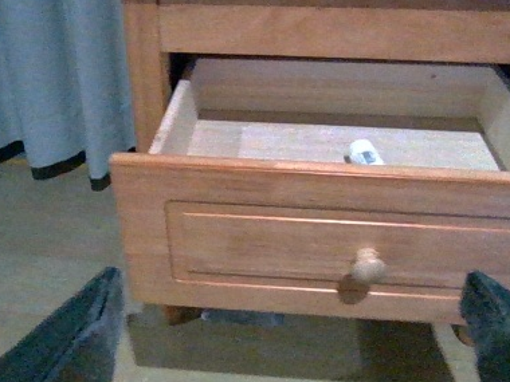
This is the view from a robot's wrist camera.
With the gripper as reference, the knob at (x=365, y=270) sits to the right.
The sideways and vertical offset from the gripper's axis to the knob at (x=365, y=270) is 3.3 in to the right and 7.5 in down.
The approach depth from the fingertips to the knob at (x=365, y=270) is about 9.3 in.
